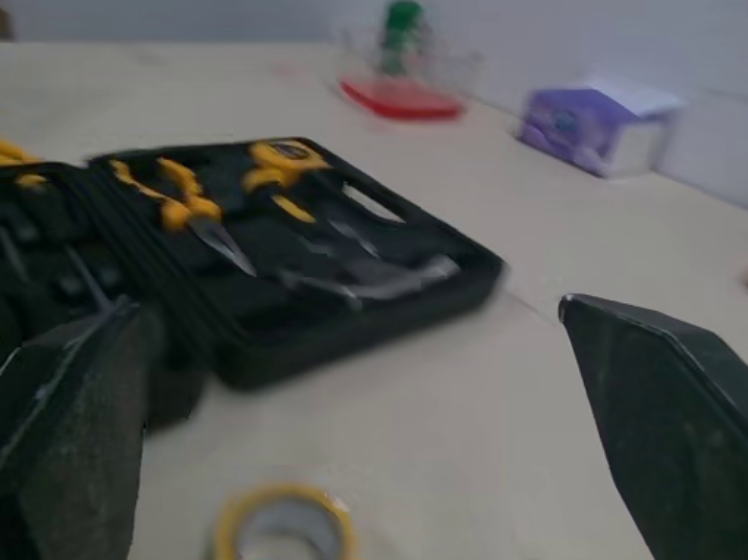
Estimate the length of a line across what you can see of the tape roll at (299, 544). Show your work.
Actual span ≈ 4.4 cm
Edge pixels: (213, 544), (354, 544)
Span in the image = 354 - 213 = 141 px
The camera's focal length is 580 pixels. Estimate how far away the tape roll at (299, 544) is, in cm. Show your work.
Depth = focal length · actual span / span in the image = 580 · 4.4 / 141 = 18.1 cm
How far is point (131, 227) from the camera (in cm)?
32.4
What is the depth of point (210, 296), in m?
0.277
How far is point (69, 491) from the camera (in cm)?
6.3
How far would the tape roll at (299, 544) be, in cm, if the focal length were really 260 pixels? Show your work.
Depth = focal length · actual span / span in the image = 260 · 4.4 / 141 = 8.1 cm
